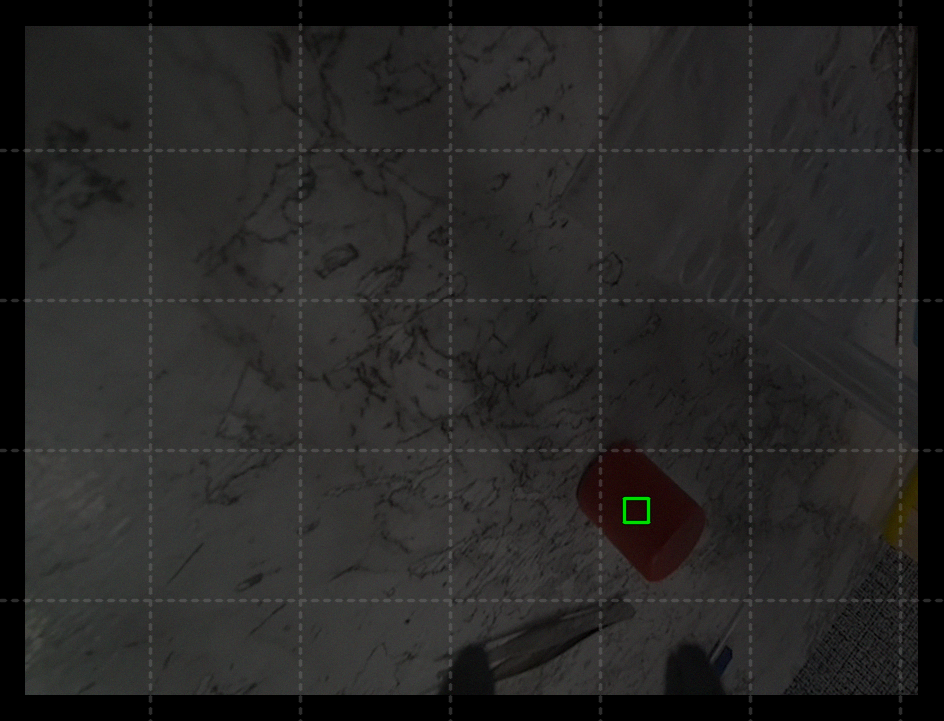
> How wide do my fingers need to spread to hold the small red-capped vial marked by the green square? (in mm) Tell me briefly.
It's about 29mm across.
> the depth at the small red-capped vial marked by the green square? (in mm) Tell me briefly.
Its depth is about 253mm.
